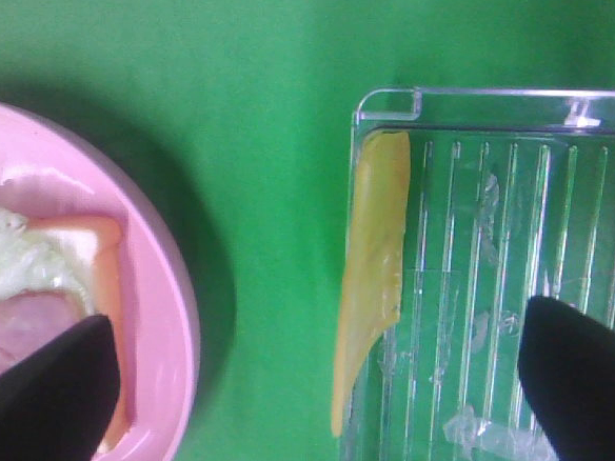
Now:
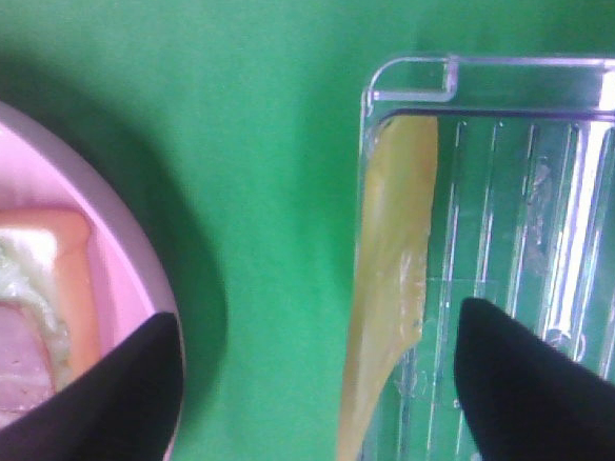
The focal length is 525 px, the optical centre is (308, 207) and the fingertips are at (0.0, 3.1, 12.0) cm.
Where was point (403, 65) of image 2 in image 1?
[381, 94]
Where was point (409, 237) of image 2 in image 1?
[388, 234]
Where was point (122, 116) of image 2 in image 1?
[156, 139]
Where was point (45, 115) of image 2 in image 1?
[95, 137]
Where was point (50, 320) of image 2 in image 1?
[88, 305]
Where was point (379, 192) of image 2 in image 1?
[364, 195]
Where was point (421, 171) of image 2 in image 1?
[397, 178]
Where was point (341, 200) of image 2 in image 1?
[334, 205]
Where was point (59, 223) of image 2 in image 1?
[99, 226]
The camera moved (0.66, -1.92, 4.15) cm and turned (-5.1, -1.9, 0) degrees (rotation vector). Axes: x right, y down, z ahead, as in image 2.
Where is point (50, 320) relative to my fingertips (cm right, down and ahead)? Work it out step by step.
In image 1: (88, 305)
Lens distortion: small
Without the rotation = (88, 305) rotated by (5.1, 1.9, 0) degrees = (111, 256)
Disparity in y = 256 - 320 = -64 px
Pixels from centre = 256 - 207 = 49 px
Depth = (focal length * move down - pixels from centre * move ahead) / disparity = (525 * (-1.92) - 49 * 4.15) / (-64) = (-1008 - 203.35) / (-64) = -1211.35 / (-64) = 18.9 cm
Right of the camera = (x - centre x) * depth / focal length = (50 - 308) * 18.9 / 525 = -9.3 cm
Down from the camera = (y - centre y) * depth / focal length = (320 - 207) * 18.9 / 525 = 4.1 cm
From the fingertips = (right, down, depth) - fingertips = (-9.3, 4.1, 18.9) - (0.0, 3.1, 12.0) = (-9.3, 1.0, 6.9) cm
Between the fingers? no
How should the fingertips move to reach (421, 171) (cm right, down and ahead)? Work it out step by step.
In image 1: (397, 178)
Lens distortion: small
Without the rotation = (397, 178) rotated by (5.1, 1.9, 0) degrees = (416, 130)
Disparity in y = 130 - 171 = -41 px
Pixels from centre = 130 - 207 = -77 px
Depth = (focal length * move down - pixels from centre * move ahead) / disparity = (525 * (-1.92) - (-77) * 4.15) / (-41) = (-1008 - (-319.55)) / (-41) = -688.45 / (-41) = 16.8 cm
Right of the camera = (x - centre x) * depth / focal length = (421 - 308) * 16.8 / 525 = 3.6 cm
Down from the camera = (y - centre y) * depth / focal length = (171 - 207) * 16.8 / 525 = -1.2 cm
From the fingertips = (right, down, depth) - fingertips = (3.6, -1.2, 16.8) - (0.0, 3.1, 12.0) = (3.6, -4.3, 4.8) cm
Between the fingers? no
